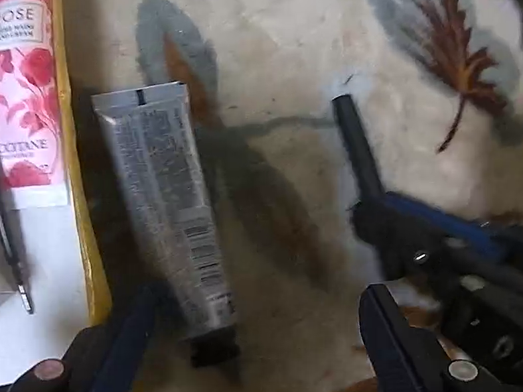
Question: To keep the grey tube near (168,192) from colliding with the pink rose tube near (18,92), which sideways direction in the image should it not be moved, right or left?
Answer: Left

Question: If objects are stored in an array ordered by image column, with index 0 at the left, which gets the last index: the pink rose tube near (18,92) or the grey tube near (168,192)?
Answer: The grey tube

Question: Scanning the photo from top to bottom, which of the grey tube near (168,192) or the pink rose tube near (18,92) would you reach last?
Answer: The grey tube

